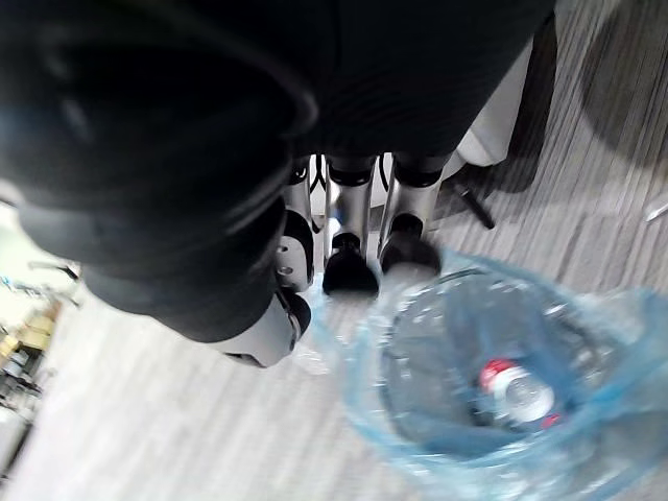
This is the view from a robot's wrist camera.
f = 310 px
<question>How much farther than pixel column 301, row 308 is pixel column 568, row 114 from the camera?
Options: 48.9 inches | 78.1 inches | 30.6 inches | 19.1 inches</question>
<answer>19.1 inches</answer>
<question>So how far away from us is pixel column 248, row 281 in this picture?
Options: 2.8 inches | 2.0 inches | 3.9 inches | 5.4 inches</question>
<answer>2.8 inches</answer>
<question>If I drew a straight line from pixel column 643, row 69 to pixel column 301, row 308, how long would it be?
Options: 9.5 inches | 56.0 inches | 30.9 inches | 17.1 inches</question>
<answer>30.9 inches</answer>
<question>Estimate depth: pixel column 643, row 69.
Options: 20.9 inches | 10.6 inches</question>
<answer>20.9 inches</answer>
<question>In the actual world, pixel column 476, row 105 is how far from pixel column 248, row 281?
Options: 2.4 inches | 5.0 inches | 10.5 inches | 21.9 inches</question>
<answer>2.4 inches</answer>
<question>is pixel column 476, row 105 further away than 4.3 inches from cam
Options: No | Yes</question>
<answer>No</answer>
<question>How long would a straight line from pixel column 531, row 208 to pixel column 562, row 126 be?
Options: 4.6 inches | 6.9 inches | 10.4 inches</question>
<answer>6.9 inches</answer>
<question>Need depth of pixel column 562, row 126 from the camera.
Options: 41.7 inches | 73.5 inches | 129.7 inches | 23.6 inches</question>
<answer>23.6 inches</answer>
